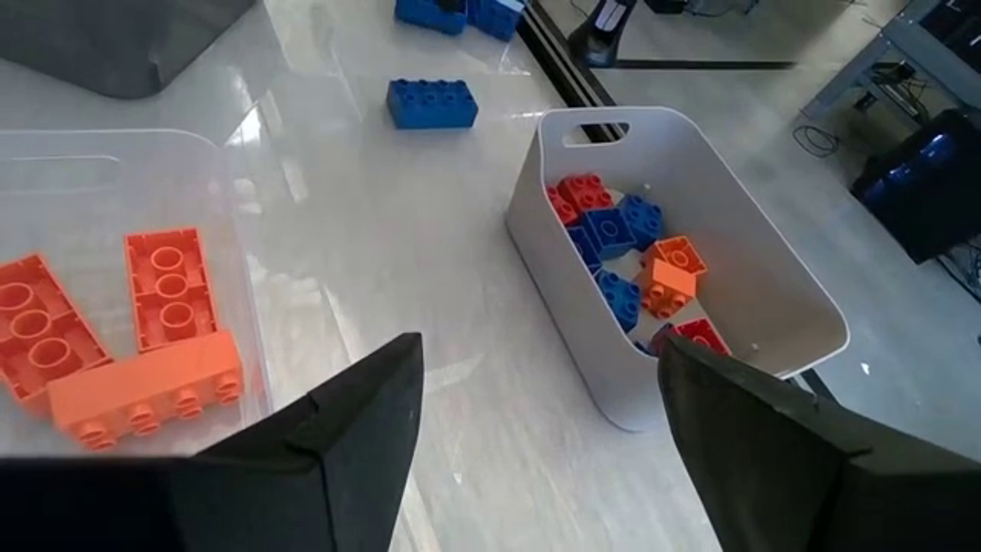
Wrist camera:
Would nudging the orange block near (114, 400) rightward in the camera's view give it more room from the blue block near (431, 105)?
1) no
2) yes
1
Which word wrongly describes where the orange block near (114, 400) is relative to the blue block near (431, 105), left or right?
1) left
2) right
2
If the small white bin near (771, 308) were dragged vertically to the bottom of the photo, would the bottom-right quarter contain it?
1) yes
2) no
1
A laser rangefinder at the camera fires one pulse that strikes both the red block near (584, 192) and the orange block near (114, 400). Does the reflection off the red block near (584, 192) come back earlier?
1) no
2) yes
1
